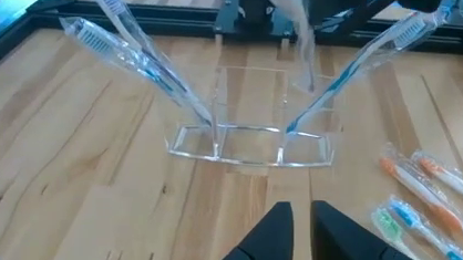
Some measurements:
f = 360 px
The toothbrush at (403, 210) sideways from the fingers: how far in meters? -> 0.115 m right
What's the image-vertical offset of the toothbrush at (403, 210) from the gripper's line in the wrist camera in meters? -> 0.117 m down
